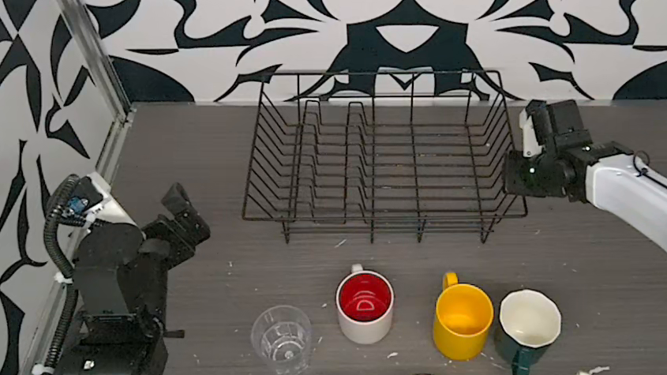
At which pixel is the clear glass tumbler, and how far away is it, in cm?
(281, 338), 91.0 cm
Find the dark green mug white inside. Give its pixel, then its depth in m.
(531, 318), 0.854 m
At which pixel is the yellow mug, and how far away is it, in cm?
(463, 316), 91.4 cm
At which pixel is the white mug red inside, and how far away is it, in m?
(364, 299), 0.937 m
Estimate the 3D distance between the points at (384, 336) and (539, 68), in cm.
64.2
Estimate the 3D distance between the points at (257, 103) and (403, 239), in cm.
35.9
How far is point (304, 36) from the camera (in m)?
1.157
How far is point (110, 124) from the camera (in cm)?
128.0
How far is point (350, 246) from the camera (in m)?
1.032
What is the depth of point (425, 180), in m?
1.096
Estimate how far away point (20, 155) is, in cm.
95.1
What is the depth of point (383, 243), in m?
1.023
